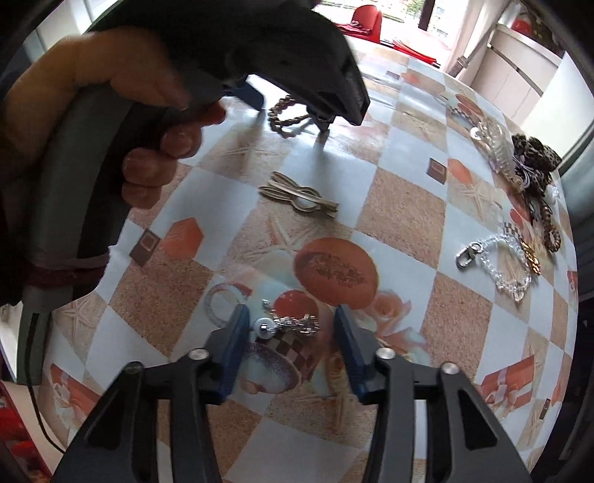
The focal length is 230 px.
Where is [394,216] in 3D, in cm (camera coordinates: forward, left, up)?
(14.7, -7.2, 2.6)

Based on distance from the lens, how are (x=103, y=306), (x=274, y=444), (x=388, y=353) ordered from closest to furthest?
1. (x=388, y=353)
2. (x=274, y=444)
3. (x=103, y=306)

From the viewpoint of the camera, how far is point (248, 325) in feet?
0.39

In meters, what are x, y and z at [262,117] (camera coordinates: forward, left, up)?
(0.183, 0.026, 0.125)

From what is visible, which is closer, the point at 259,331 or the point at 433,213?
the point at 259,331

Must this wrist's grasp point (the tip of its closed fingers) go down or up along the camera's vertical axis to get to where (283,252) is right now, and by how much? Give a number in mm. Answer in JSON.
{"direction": "up", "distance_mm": 37}

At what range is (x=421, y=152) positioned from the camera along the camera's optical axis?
0.17m

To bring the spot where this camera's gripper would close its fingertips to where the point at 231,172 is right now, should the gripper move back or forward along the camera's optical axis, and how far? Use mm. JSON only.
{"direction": "forward", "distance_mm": 31}

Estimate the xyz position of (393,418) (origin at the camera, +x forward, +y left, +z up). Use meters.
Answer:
(0.048, -0.029, -0.047)

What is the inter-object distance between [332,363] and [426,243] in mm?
102

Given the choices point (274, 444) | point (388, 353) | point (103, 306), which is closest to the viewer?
point (388, 353)

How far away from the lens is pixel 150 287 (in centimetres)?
13.0

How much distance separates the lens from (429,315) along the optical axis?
12.3 cm

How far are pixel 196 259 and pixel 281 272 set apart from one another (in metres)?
0.06

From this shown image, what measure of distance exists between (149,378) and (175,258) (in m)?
0.09

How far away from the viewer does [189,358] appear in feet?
0.24

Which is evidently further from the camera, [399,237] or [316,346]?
[399,237]

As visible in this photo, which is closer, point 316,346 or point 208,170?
point 316,346

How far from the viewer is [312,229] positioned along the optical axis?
143mm

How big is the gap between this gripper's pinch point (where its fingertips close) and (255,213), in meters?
0.07

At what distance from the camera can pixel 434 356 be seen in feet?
0.37

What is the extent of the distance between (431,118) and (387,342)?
9.57 inches

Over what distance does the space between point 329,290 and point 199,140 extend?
0.343 feet

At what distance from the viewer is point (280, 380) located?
11.2 centimetres

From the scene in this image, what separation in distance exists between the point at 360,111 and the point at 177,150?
10.0 centimetres

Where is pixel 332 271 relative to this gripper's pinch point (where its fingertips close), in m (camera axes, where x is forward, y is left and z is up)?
(0.005, -0.023, 0.026)

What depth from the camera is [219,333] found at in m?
0.09
